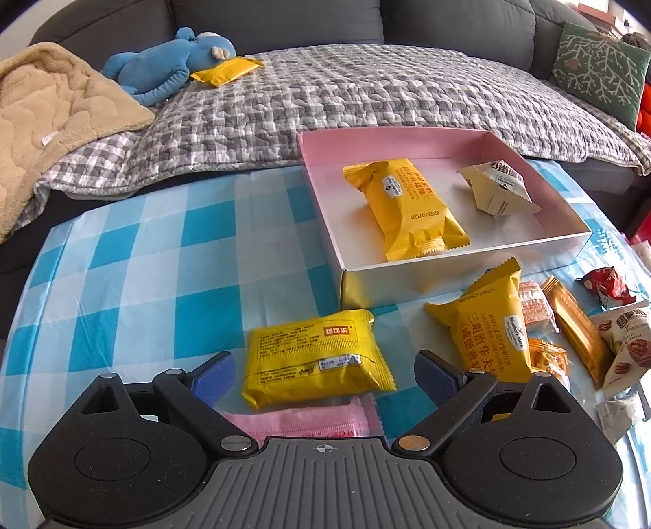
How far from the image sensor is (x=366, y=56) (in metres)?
0.492

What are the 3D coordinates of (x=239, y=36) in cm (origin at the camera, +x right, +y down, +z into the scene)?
(-21.5, -60.7, 55.0)

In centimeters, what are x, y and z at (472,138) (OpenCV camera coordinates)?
(18.4, -18.1, 32.1)

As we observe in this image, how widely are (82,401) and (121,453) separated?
0.113 feet

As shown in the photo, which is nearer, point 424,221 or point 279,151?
point 424,221

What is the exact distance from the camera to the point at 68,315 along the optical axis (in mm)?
209

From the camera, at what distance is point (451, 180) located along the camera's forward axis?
310 millimetres

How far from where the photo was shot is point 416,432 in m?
0.064

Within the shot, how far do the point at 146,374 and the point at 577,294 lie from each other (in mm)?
370

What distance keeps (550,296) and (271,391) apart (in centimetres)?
22.8

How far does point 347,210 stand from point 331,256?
0.087 m

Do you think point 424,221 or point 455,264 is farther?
point 424,221

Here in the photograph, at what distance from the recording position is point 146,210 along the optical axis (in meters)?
0.294

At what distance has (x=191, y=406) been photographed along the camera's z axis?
0.243ft

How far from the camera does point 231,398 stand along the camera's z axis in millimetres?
177

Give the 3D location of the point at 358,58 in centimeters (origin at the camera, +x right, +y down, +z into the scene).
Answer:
(6.3, -44.6, 48.7)

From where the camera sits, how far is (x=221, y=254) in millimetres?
252

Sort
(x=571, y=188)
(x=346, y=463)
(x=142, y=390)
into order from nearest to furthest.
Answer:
(x=346, y=463)
(x=142, y=390)
(x=571, y=188)

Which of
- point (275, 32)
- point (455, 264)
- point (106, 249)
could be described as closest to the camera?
point (455, 264)

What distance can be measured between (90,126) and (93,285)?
283mm

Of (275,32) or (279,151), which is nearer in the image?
(279,151)

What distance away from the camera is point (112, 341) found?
0.197 m

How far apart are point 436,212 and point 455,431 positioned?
0.186 m
